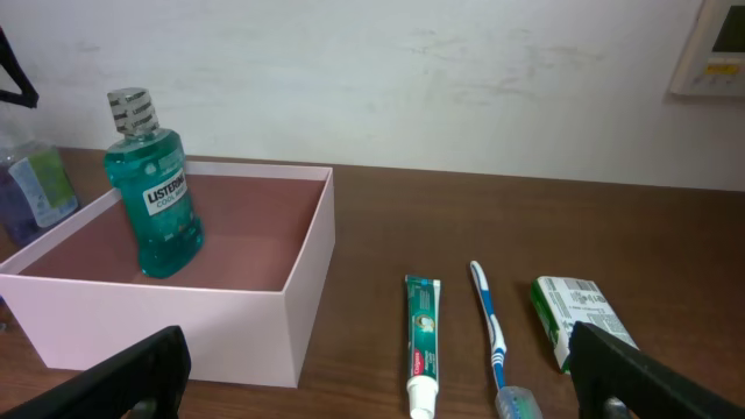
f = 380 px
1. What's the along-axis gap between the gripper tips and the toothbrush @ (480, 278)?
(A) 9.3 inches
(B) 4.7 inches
(A)
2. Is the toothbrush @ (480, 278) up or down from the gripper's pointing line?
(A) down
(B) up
(A)
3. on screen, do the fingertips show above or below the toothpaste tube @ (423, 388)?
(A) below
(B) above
(B)
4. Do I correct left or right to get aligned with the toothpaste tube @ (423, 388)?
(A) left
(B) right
(B)
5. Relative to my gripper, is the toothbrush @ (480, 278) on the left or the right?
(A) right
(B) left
(A)
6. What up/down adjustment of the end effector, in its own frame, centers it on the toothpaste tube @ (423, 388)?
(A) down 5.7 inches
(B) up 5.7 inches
(A)
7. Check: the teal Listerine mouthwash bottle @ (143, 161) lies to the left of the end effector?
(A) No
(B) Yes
(B)
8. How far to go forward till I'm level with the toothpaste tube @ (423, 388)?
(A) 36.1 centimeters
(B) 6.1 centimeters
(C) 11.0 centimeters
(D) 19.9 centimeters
(C)
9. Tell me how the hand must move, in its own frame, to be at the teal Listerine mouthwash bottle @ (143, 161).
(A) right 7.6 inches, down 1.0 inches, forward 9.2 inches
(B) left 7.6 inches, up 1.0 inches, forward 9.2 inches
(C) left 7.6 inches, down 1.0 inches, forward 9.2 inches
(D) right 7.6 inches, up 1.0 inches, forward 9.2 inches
(C)
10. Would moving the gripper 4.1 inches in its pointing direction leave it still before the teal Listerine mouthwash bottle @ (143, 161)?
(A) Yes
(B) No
(A)
